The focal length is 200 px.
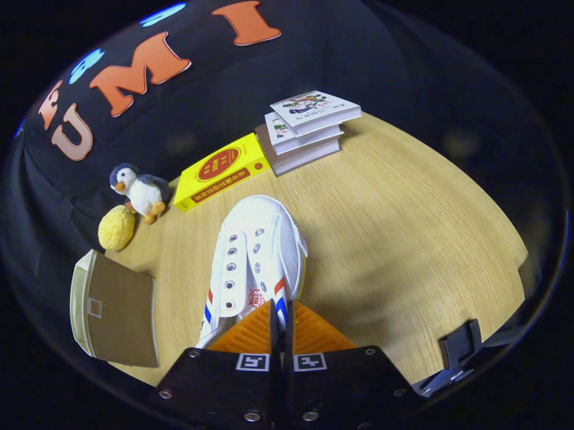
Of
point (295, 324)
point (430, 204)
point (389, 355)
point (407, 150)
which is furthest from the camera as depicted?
point (407, 150)

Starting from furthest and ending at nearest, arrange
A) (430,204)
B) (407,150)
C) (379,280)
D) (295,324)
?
(407,150), (430,204), (379,280), (295,324)

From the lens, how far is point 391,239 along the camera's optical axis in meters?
0.23

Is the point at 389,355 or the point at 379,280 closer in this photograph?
the point at 389,355

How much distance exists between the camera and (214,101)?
52.3cm

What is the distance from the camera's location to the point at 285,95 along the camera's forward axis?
0.56m

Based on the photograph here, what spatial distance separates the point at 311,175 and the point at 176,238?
349 mm

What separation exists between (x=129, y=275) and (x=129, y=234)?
0.989ft

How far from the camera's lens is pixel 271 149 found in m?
0.43

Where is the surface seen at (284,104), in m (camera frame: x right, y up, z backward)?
(-0.005, 0.354, -0.468)

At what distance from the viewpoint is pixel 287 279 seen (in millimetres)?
141

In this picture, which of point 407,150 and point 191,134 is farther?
point 191,134

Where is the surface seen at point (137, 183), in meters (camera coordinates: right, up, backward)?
(-0.433, 0.111, -0.446)

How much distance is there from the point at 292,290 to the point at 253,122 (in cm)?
66.9

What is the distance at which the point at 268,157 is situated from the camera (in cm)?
40.9

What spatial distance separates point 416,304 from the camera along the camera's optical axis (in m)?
0.16

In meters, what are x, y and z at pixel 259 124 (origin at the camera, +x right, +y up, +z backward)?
(-0.097, 0.374, -0.632)

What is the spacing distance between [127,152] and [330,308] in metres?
0.89

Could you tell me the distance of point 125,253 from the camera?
48.3 centimetres

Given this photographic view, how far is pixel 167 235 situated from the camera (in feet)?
1.43

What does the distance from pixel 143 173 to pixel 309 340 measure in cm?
90.2

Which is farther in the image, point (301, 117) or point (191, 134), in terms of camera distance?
point (191, 134)

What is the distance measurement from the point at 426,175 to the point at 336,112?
218mm
